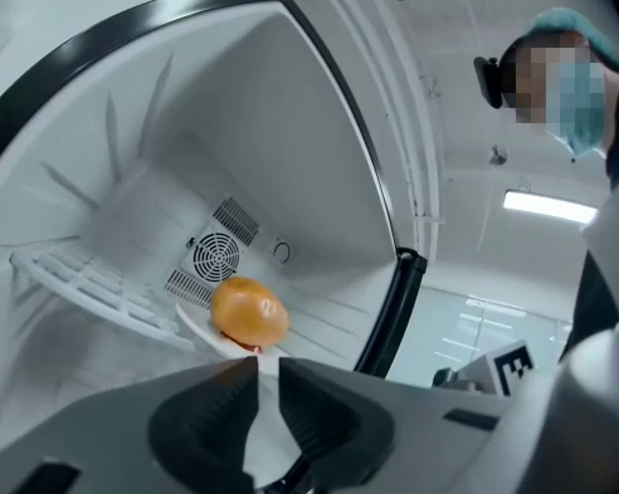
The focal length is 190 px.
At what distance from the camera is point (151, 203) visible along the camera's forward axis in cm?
20.0

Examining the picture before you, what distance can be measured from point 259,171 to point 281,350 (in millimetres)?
311

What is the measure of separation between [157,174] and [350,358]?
0.391 m

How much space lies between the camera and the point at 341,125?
177 mm

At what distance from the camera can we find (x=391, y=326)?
287 mm

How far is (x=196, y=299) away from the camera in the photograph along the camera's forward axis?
260mm

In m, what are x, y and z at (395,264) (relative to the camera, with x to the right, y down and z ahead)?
(0.155, 0.029, 0.336)

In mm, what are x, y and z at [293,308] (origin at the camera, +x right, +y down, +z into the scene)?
(-29, 123, 365)

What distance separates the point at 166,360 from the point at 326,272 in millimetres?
336

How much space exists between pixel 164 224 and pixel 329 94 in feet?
0.827

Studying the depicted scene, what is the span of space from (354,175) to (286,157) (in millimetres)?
89

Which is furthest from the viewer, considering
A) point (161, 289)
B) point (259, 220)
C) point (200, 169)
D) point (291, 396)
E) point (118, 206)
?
point (259, 220)

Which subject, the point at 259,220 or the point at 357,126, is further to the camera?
the point at 259,220

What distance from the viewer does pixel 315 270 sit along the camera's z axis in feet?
1.306

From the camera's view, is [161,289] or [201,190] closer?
[161,289]

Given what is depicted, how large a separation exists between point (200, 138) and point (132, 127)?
0.176m

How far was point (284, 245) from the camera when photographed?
40.5 cm

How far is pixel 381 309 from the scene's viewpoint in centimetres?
30.4

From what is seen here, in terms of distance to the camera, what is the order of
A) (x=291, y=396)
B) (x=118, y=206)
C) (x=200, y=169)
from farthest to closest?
(x=200, y=169) > (x=118, y=206) > (x=291, y=396)

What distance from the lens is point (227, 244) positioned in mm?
296

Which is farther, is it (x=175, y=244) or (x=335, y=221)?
(x=335, y=221)

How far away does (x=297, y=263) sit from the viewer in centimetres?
42.7

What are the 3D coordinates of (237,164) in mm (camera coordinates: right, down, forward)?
(-109, -134, 275)
